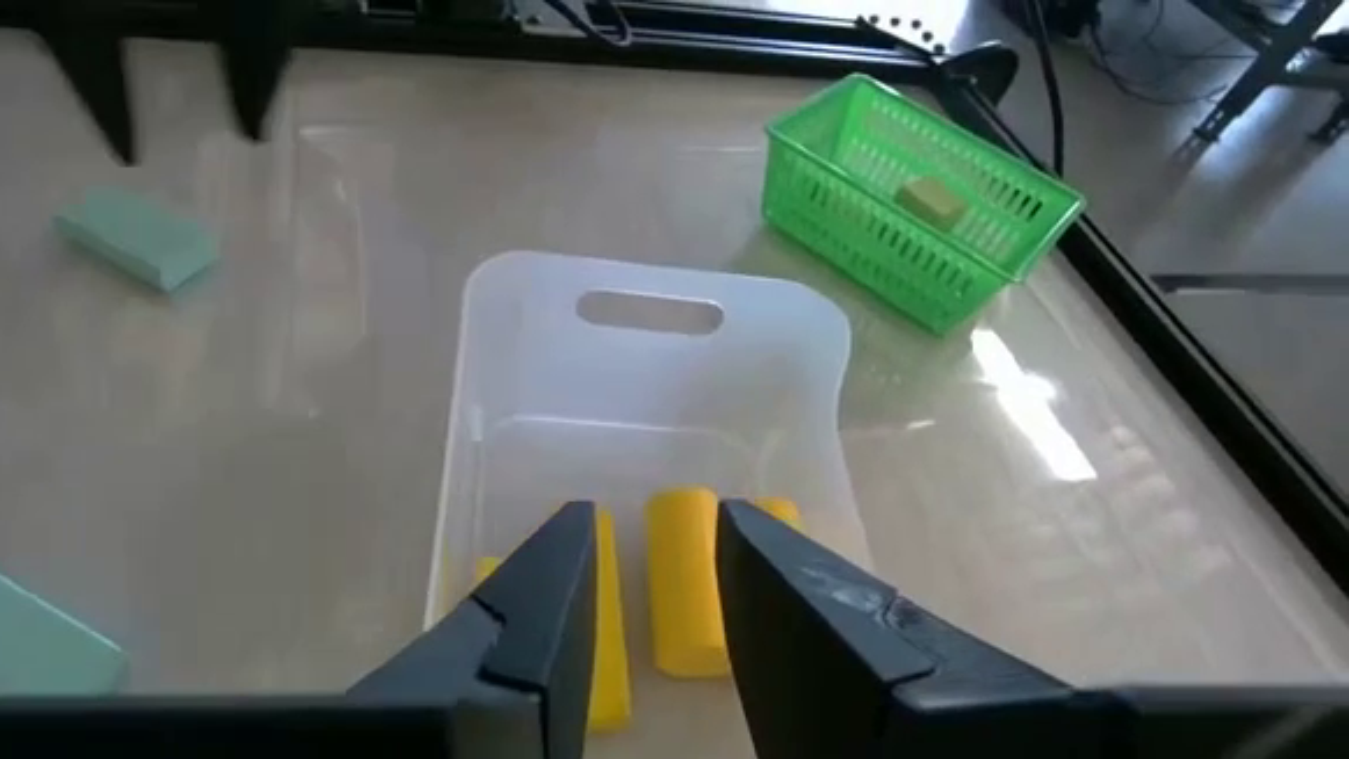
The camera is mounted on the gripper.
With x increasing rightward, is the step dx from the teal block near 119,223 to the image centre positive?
yes
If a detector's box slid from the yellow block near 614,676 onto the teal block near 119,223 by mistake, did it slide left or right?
left
